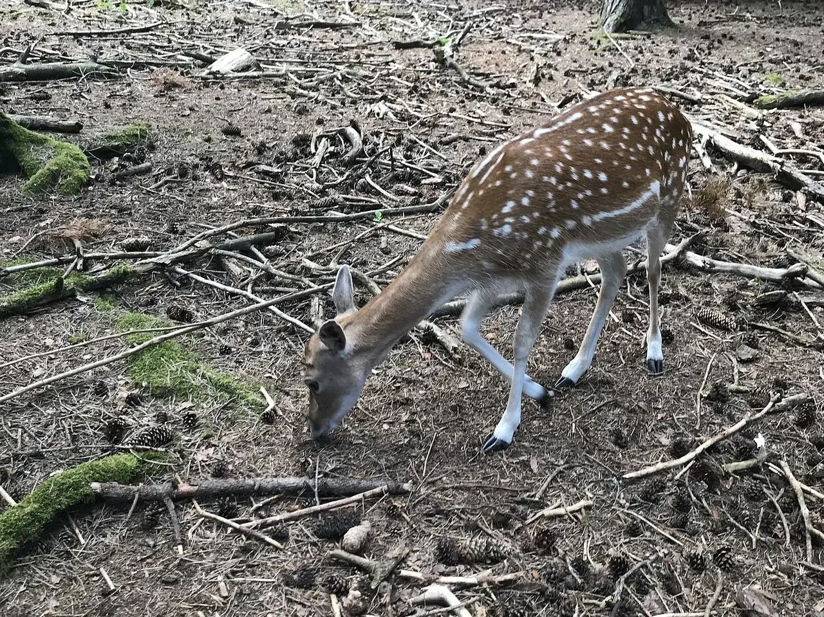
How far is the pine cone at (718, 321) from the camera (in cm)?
443.4
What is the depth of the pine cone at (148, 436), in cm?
340.0
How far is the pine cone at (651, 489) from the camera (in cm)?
322.7
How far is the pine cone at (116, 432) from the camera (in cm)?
340.6
